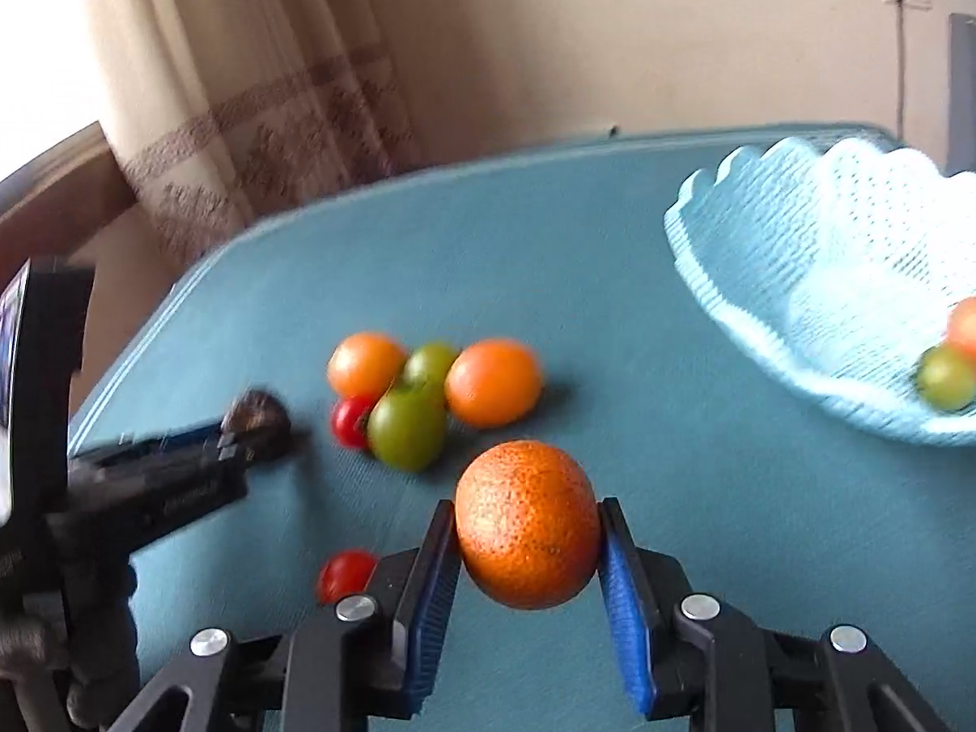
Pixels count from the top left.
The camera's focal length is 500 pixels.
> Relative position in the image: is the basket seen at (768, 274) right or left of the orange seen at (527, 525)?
Right.
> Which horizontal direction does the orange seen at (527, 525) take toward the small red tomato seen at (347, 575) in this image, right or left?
Left.
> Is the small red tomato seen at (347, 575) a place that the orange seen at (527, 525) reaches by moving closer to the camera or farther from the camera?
Farther.
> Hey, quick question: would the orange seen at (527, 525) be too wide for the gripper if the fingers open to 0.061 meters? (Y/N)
N.
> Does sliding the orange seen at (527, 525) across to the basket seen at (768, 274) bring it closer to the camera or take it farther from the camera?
Farther.
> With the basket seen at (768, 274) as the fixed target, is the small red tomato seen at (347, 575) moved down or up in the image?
Up.
